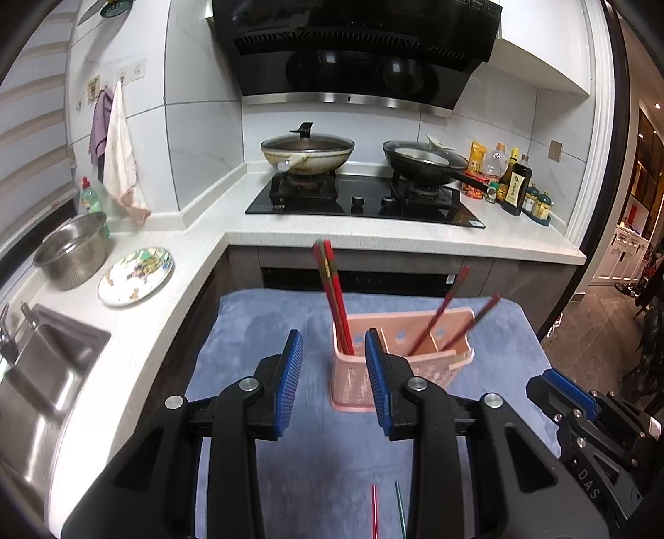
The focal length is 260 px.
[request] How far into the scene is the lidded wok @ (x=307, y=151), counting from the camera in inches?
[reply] Around 27.5 inches
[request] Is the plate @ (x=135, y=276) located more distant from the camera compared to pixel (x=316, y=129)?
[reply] No
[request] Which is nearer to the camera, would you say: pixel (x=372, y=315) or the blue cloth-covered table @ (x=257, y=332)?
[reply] Pixel (x=372, y=315)
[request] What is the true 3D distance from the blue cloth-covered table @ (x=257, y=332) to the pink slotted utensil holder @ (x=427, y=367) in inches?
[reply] Around 11.9 inches
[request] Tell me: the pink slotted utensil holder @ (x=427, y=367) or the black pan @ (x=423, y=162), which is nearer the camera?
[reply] The pink slotted utensil holder
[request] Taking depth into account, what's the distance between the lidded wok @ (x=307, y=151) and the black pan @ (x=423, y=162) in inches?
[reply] Around 14.2 inches
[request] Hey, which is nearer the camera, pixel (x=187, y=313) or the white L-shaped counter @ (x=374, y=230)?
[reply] Pixel (x=187, y=313)
